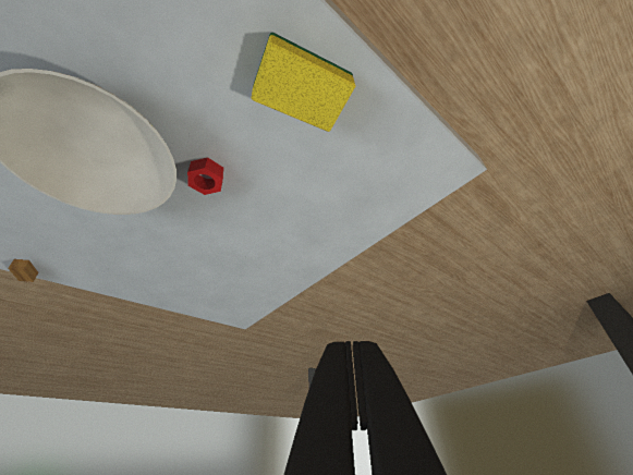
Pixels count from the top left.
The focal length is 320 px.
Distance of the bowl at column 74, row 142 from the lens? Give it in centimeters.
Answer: 36.2 cm.
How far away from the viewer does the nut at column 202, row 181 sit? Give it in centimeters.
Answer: 40.7 cm.
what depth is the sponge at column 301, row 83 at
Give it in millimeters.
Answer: 298 mm.
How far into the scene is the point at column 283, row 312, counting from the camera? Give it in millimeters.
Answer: 2188 mm.
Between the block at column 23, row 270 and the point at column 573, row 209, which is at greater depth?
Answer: The point at column 573, row 209.
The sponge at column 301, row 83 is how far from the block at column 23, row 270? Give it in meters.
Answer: 0.541 m.
